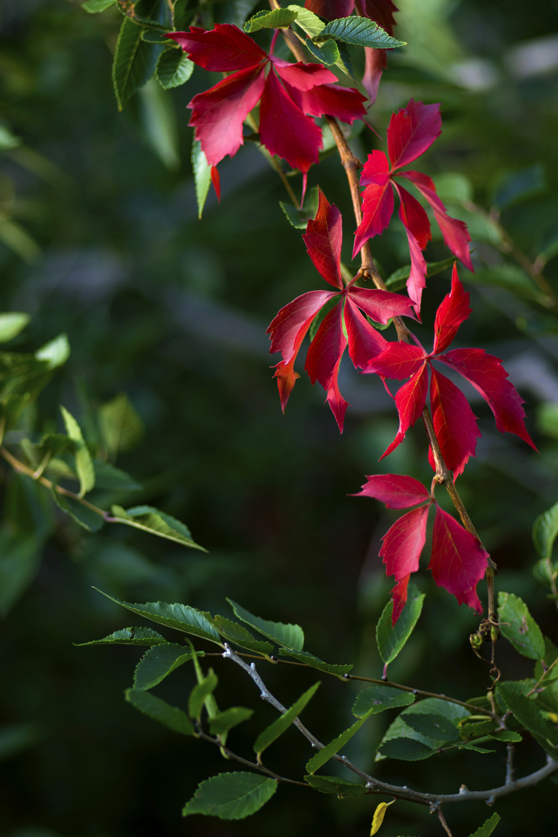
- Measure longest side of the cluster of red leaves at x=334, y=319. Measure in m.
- 0.09 m
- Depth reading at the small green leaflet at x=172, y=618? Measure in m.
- 0.33 m
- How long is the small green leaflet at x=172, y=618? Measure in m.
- 0.05 m
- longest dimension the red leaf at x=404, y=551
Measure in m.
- 0.05 m
